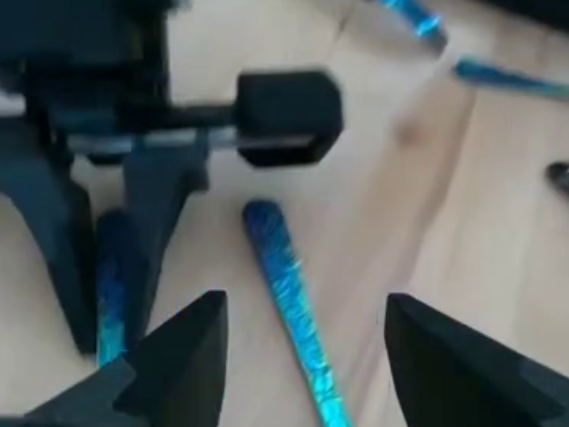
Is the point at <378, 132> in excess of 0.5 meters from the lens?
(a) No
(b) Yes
a
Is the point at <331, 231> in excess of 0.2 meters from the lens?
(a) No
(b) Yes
b
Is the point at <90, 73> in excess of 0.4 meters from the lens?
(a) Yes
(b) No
b
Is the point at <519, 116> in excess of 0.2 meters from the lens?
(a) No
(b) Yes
b
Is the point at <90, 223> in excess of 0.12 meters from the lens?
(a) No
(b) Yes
b
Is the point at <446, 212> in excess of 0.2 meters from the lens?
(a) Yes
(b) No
a
